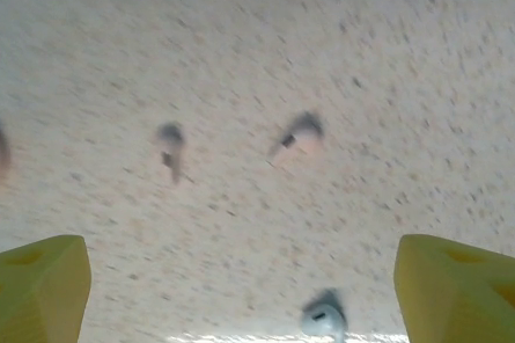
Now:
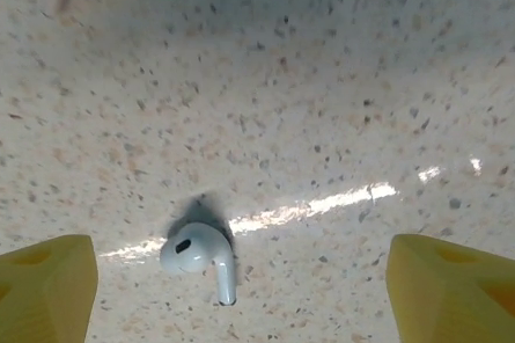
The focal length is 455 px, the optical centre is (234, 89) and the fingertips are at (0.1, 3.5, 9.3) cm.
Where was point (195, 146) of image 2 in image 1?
[335, 257]
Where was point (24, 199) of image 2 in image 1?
[221, 265]
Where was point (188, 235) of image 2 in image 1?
[322, 311]
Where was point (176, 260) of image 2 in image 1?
[312, 325]
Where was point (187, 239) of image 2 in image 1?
[323, 313]
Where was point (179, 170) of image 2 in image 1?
[322, 269]
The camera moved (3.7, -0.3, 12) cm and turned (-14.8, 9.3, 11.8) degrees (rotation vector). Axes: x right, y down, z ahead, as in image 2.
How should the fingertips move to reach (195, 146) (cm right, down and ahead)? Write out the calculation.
Same point in image 1: (335, 257)
Lens distortion: small
Without the rotation = (335, 257) rotated by (14.8, -9.3, -11.8) degrees = (274, 116)
Parallax in x = 274 - 195 = 79 px
Pixels from centre = 274 - 234 = 40 px
Depth = (focal length · move right - pixels from centre · move ahead) / parallax = (455 · 3.7 - 40 · 12) / 79 = (1683.5 - 480) / 79 = 1203.5 / 79 = 15.2 cm
Right of the camera = (x - centre x) · depth / focal length = (195 - 234) · 15.2 / 455 = -1.3 cm
Down from the camera = (y - centre y) · depth / focal length = (146 - 89) · 15.2 / 455 = 1.9 cm
Offset = (right, down, depth) - fingertips = (-1.3, 1.9, 15.2) - (0.1, 3.5, 9.3) = (-1.4, -1.6, 5.9) cm
Between the fingers? no
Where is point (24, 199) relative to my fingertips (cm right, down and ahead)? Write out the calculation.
Same point in image 1: (221, 265)
Lens distortion: small
Without the rotation = (221, 265) rotated by (14.8, -9.3, -11.8) degrees = (172, 148)
Parallax in x = 172 - 24 = 148 px
Pixels from centre = 172 - 234 = -62 px
Depth = (focal length · move right - pixels from centre · move ahead) / parallax = (455 · 3.7 - (-62) · 12) / 148 = (1683.5 - (-744)) / 148 = 2427.5 / 148 = 16.4 cm
Right of the camera = (x - centre x) · depth / focal length = (24 - 234) · 16.4 / 455 = -7.6 cm
Down from the camera = (y - centre y) · depth / focal length = (199 - 89) · 16.4 / 455 = 4.0 cm
Offset = (right, down, depth) - fingertips = (-7.6, 4.0, 16.4) - (0.1, 3.5, 9.3) = (-7.7, 0.5, 7.1) cm
Between the fingers? no
